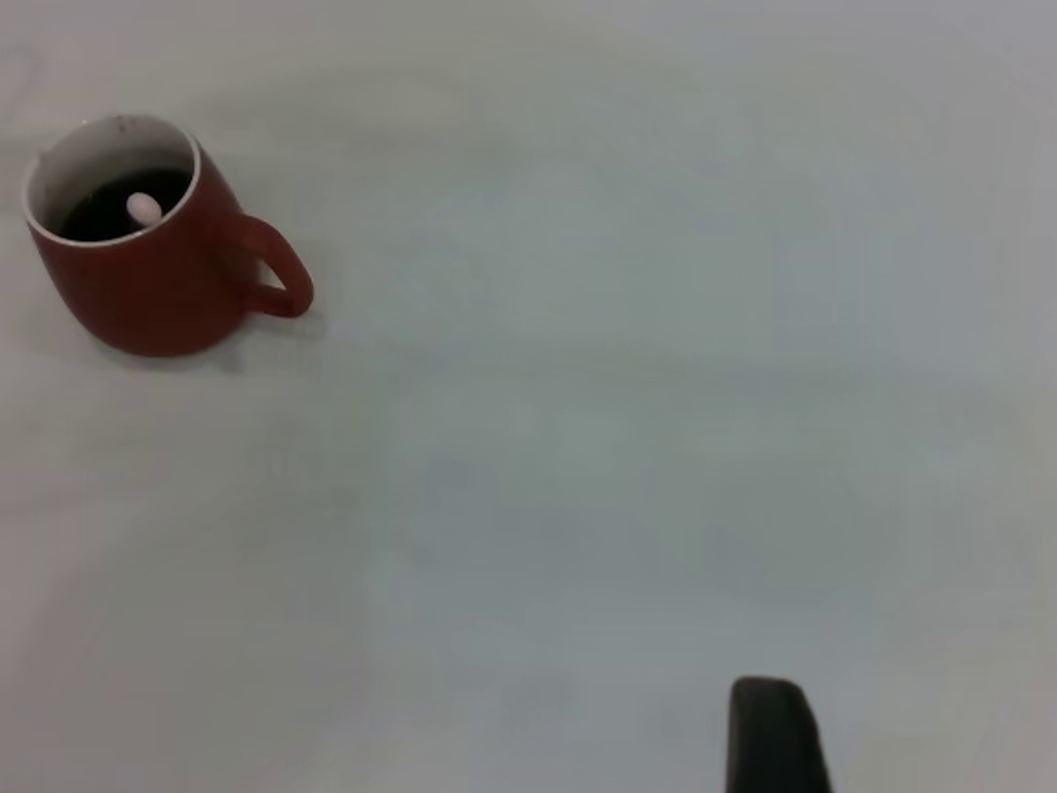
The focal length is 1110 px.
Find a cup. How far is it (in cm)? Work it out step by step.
Position in the image: (156, 275)
Endpoints: (77, 319), (228, 183)
Apparent size = sqrt((228 - 77)^2 + (319 - 183)^2) = 203 px
Actual size ≈ 10.2 cm
Distance = focal length * actual size / apparent size = 1110 * 10.2 / 203 = 55.8 cm
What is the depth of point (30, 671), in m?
0.49
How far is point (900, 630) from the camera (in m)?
0.50
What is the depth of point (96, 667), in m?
0.49
